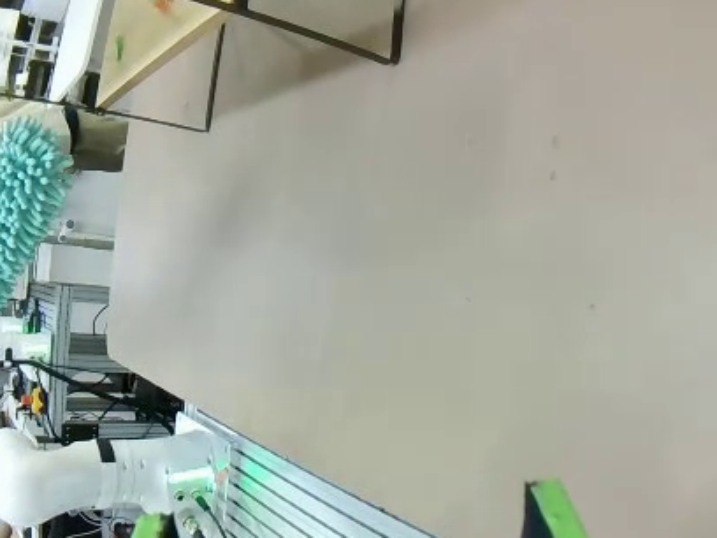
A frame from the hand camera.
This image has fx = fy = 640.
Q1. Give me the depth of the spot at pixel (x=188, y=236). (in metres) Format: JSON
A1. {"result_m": 0.866}

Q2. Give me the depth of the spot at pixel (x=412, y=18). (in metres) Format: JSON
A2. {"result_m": 0.531}

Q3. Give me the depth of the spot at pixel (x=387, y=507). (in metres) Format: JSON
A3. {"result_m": 0.494}

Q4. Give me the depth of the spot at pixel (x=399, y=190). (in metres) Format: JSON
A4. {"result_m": 0.521}

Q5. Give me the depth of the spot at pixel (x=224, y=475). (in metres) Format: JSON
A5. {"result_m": 0.997}

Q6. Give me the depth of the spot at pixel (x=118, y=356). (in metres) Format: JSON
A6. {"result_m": 1.083}

